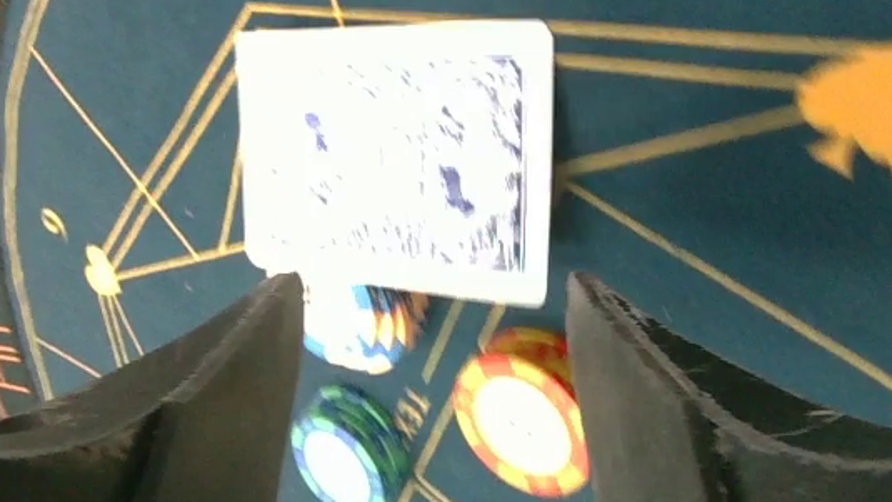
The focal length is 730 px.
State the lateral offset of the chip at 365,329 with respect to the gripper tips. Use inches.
left 0.7 inches
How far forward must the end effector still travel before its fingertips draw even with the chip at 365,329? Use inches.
roughly 1.1 inches
